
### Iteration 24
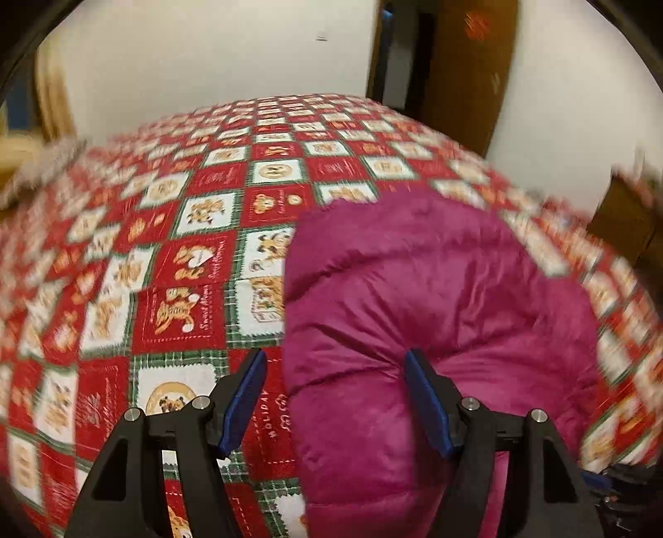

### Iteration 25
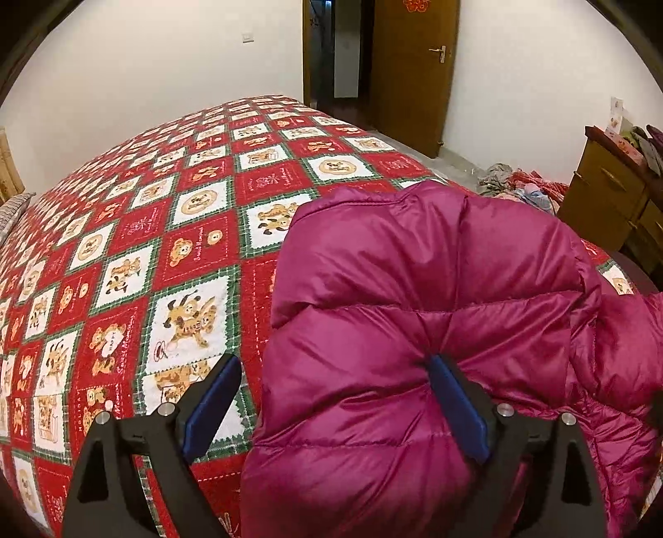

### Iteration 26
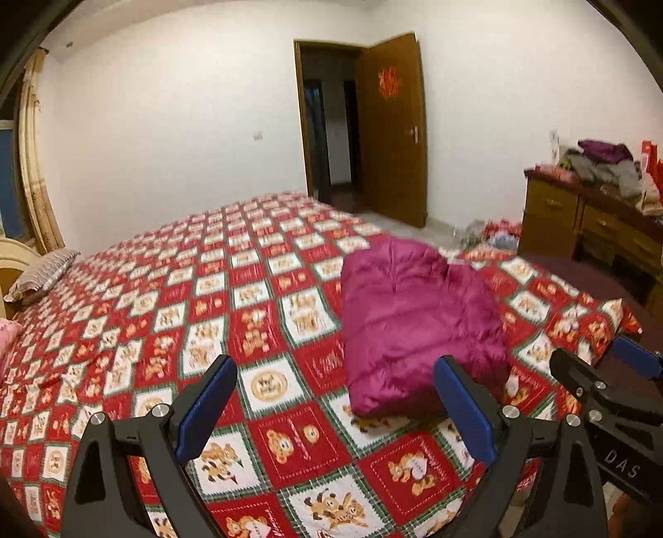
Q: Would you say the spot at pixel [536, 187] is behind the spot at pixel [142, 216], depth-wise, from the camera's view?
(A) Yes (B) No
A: (B)
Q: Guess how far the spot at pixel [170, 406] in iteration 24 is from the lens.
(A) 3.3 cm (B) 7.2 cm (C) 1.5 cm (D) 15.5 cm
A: (D)
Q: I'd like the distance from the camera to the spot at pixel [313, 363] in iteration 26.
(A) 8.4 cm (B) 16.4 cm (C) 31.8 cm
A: (C)
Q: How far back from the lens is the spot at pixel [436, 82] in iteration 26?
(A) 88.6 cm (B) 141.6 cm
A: (B)
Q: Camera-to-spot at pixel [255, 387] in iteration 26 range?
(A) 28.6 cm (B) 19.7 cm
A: (A)
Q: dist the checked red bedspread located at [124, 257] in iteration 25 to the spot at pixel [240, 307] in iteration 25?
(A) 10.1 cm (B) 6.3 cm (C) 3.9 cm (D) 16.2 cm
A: (D)
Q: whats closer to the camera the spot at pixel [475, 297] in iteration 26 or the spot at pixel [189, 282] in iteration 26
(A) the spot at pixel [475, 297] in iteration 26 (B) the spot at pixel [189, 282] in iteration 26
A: (A)
